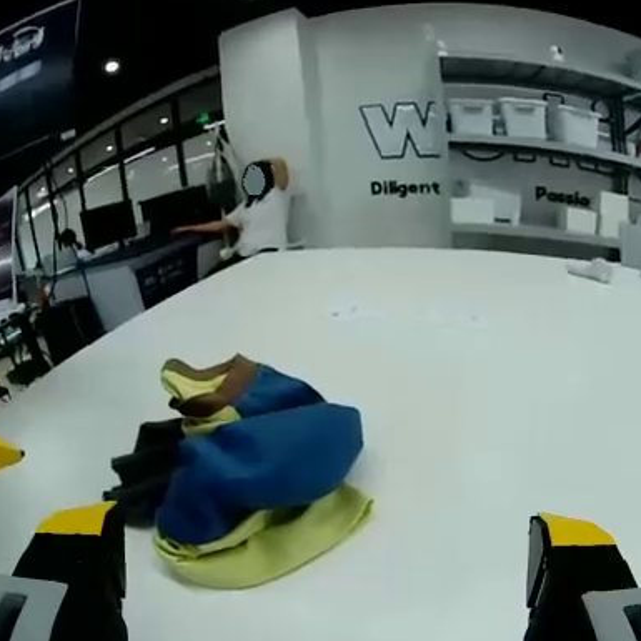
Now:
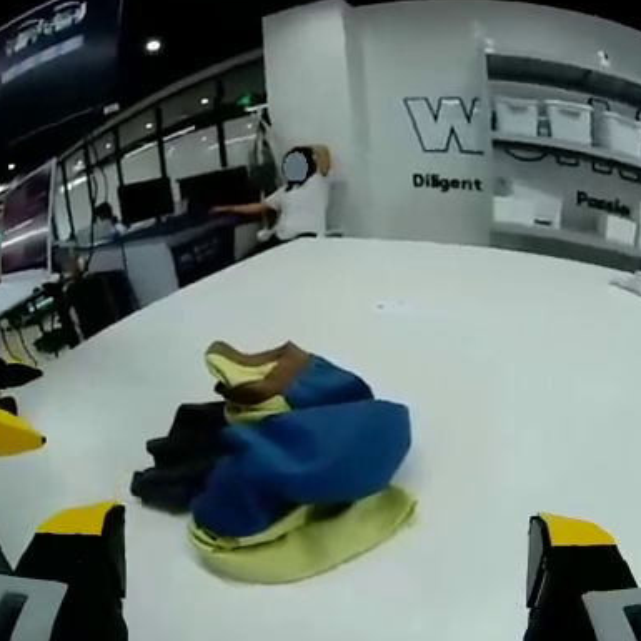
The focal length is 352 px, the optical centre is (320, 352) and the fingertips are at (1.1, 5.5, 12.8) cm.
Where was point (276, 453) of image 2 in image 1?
[229, 461]
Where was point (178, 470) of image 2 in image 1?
[142, 486]
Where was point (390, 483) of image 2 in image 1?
[343, 484]
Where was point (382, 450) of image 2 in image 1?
[332, 452]
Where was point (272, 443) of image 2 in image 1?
[224, 452]
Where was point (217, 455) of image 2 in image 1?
[174, 467]
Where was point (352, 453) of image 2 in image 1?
[302, 457]
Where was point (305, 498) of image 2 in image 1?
[259, 503]
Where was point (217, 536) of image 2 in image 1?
[180, 545]
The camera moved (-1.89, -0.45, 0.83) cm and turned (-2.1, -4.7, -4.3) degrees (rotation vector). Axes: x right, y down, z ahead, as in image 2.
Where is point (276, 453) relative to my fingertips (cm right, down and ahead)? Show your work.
Match in image 1: (229, 461)
Lens distortion: too large to triangulate
Depth ≈ 20.1 cm
Right of the camera ≈ -2.6 cm
Down from the camera ≈ 6.0 cm
From the fingertips = (right, down, depth) - fingertips = (-2.6, 6.0, 20.1) - (1.1, 5.5, 12.8) = (-3.7, 0.5, 7.3) cm
Between the fingers? no
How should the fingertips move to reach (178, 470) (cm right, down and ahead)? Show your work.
Match in image 1: (142, 486)
Lens distortion: too large to triangulate
Depth ≈ 24.9 cm
Right of the camera ≈ -11.1 cm
Down from the camera ≈ 9.2 cm
From the fingertips = (right, down, depth) - fingertips = (-11.1, 9.2, 24.9) - (1.1, 5.5, 12.8) = (-12.2, 3.7, 12.1) cm
Between the fingers? no
